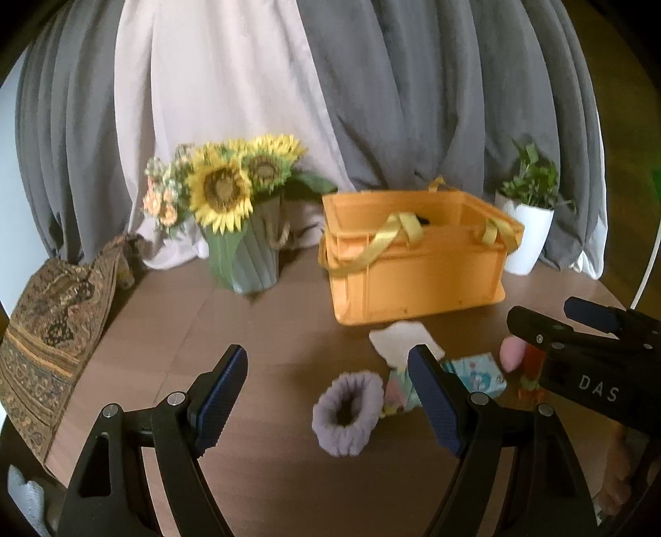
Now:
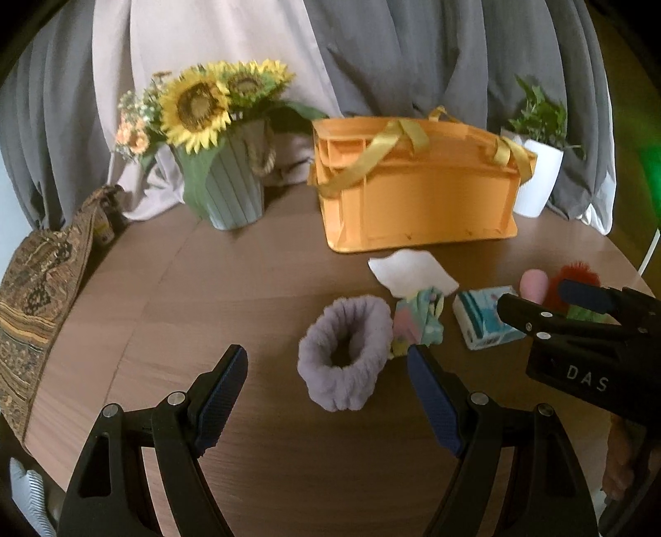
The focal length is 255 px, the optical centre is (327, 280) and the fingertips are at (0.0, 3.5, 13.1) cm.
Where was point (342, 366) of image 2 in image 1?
[344, 425]
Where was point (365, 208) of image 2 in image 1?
[368, 289]
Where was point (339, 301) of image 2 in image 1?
[343, 375]
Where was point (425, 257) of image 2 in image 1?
[418, 329]
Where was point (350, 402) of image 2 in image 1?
[350, 449]
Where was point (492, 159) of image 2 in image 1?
[480, 239]
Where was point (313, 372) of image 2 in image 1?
[323, 429]
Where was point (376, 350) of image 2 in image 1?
[369, 414]
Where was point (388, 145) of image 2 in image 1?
[388, 239]
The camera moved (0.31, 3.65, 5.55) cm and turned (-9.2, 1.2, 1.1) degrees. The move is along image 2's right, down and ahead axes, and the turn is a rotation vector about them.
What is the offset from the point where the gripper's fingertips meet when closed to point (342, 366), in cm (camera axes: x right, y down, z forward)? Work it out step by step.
In image 1: (344, 425)
Lens distortion: too large to triangulate
Depth ≈ 18.6 cm
Right of the camera ≈ 1.2 cm
Down from the camera ≈ 6.6 cm
Offset = (right, down, depth) − fingertips = (1.2, 6.6, 18.6) − (0.0, 3.5, 13.1) = (1.2, 3.1, 5.5) cm
Between the fingers? no
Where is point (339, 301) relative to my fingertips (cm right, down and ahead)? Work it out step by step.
In image 1: (343, 375)
Lens distortion: too large to triangulate
Depth ≈ 18.1 cm
Right of the camera = (x − centre x) × depth ÷ focal length = (339 − 327) × 18.1 ÷ 255 = 0.9 cm
Down from the camera = (y − centre y) × depth ÷ focal length = (301 − 280) × 18.1 ÷ 255 = 1.5 cm
Offset = (right, down, depth) − fingertips = (0.9, 1.5, 18.1) − (0.0, 3.5, 13.1) = (0.9, -2.0, 5.0) cm
Between the fingers? no
